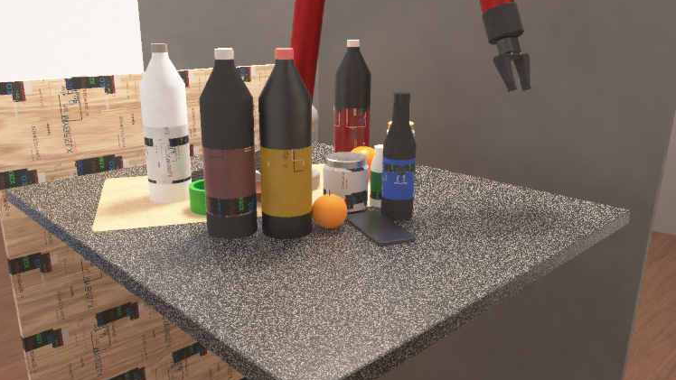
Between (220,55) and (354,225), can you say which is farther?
(354,225)

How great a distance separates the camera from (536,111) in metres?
1.338

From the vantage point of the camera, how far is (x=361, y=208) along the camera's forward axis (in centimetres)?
108.9

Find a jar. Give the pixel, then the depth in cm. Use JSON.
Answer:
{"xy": [347, 179], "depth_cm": 105.8}

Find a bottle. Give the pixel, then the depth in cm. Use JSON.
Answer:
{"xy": [286, 151], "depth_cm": 91.1}

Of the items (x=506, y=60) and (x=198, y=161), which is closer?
(x=506, y=60)

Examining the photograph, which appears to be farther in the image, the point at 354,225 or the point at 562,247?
the point at 354,225

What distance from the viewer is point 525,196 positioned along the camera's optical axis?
1210 millimetres

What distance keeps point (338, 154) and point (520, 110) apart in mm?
519

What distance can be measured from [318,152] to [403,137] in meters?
0.613

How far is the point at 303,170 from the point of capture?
0.933 m

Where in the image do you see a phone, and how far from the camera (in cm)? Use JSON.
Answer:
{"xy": [380, 228], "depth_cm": 98.6}

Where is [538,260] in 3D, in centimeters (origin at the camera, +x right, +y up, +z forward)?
(30.8, -10.9, 88.4)

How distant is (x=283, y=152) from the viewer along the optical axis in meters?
0.912

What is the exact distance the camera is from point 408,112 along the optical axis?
101.5 centimetres

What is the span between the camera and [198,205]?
1.063 m

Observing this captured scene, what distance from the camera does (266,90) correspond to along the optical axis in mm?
904

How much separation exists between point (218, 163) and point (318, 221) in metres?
0.203

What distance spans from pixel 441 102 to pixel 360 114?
0.283 m

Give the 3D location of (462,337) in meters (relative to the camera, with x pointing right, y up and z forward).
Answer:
(0.353, -0.420, 1.620)
